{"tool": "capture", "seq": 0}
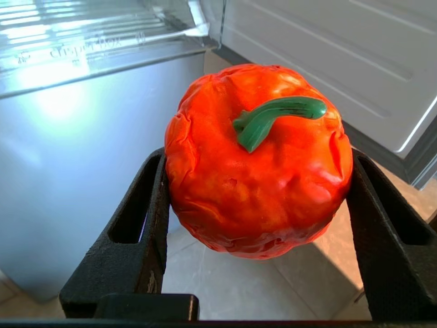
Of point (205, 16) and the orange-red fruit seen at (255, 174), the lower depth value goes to the orange-red fruit seen at (255, 174).
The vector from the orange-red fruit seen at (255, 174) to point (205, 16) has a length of 52 cm.
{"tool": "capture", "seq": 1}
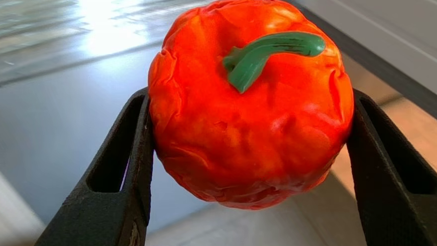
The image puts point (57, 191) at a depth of 72 cm.
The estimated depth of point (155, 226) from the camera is 106 cm.
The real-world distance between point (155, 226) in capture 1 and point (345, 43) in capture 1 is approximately 86 cm.
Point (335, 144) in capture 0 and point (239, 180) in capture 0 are 3 cm apart.
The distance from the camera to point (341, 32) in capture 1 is 43 cm.
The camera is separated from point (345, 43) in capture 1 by 44 cm.
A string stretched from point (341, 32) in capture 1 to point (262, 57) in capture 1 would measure 40 cm.
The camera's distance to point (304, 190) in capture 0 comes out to 9 cm.
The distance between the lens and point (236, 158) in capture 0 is 9 cm.
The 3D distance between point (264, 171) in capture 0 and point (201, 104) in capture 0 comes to 3 cm.
